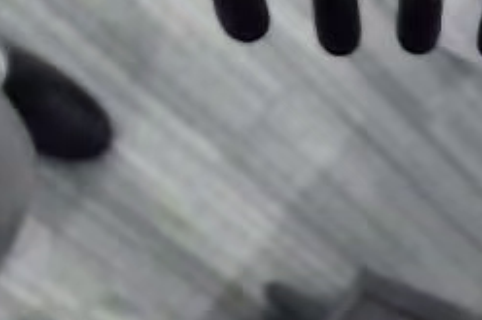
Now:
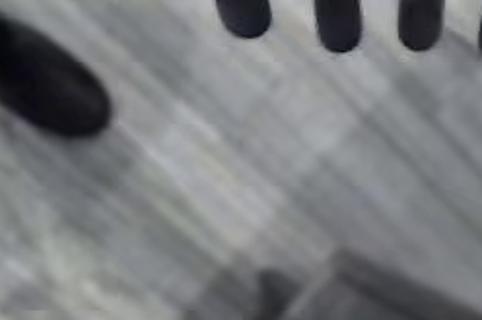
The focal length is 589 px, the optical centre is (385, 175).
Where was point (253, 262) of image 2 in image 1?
[258, 277]
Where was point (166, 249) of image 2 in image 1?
[173, 268]
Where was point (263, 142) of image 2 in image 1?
[264, 158]
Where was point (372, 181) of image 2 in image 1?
[369, 191]
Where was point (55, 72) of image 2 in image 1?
[58, 97]
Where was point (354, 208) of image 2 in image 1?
[353, 218]
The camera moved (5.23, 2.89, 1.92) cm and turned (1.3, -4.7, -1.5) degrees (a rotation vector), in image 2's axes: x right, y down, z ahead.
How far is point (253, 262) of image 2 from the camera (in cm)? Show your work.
Match in image 1: (258, 277)
Lens distortion: small
With the camera's turn undone = (258, 277) rotated by (-1.3, 4.7, 1.5) degrees = (305, 287)
Shift in x = 305 - 253 = 52 px
Pixels from centre = 305 - 385 = -80 px
Depth = (focal length * move right - pixels from centre * move ahead) / shift = (589 * 5.23 - (-80) * 1.92) / 52 = (3080.47 - (-153.6)) / 52 = 3234.07 / 52 = 62.2 cm
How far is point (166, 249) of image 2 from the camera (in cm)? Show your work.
Match in image 1: (173, 268)
Lens distortion: small
With the camera's turn undone = (173, 268) rotated by (-1.3, 4.7, 1.5) degrees = (223, 274)
Shift in x = 223 - 166 = 57 px
Pixels from centre = 223 - 385 = -162 px
Depth = (focal length * move right - pixels from centre * move ahead) / shift = (589 * 5.23 - (-162) * 1.92) / 57 = (3080.47 - (-311.04)) / 57 = 3391.51 / 57 = 59.5 cm
